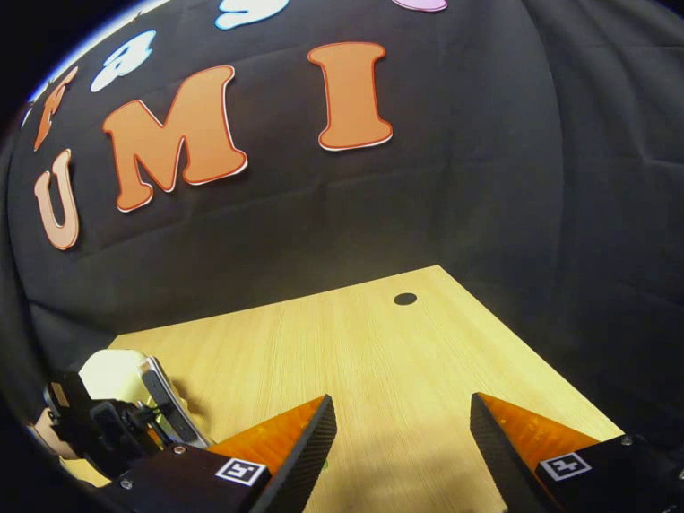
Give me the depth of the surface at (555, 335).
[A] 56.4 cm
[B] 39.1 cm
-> [A] 56.4 cm
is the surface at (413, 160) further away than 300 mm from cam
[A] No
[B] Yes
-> [B] Yes
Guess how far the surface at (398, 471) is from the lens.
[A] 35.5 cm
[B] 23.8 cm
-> [B] 23.8 cm
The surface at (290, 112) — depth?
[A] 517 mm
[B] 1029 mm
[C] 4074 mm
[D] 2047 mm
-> [A] 517 mm
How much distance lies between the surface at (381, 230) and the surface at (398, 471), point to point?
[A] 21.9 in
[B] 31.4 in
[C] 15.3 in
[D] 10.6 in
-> [A] 21.9 in
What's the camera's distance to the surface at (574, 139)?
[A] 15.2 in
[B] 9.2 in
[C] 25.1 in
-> [A] 15.2 in
